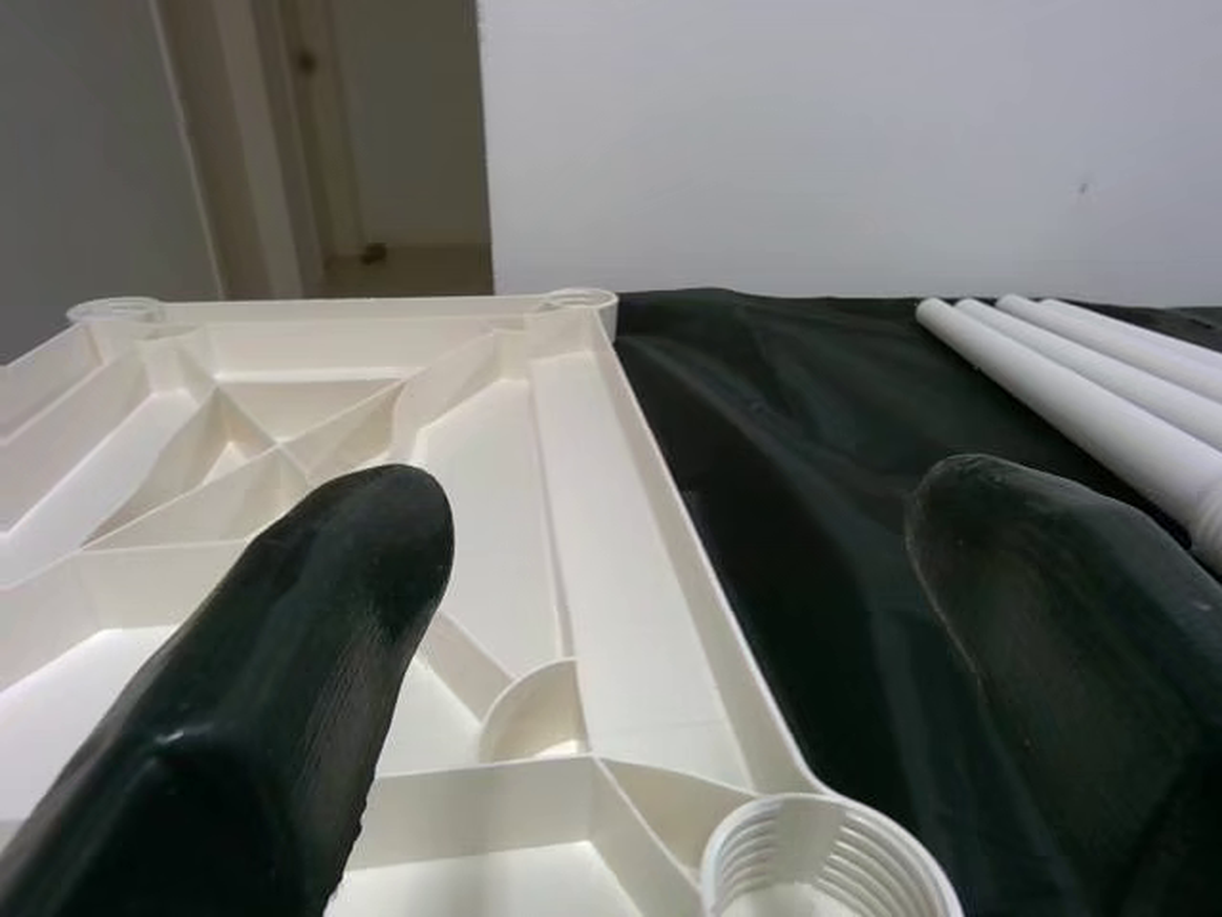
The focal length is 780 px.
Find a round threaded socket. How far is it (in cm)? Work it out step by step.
Position in the image: (821, 862)
Opposite edges: (703, 854), (928, 854)
Apparent span = 928 - 703 = 225 px
Actual span ≈ 5.3 cm
Depth = focal length · actual span / apparent span = 780 · 5.3 / 225 = 18.4 cm
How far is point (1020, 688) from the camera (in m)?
0.079
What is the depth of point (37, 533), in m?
0.335
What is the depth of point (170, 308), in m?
0.563
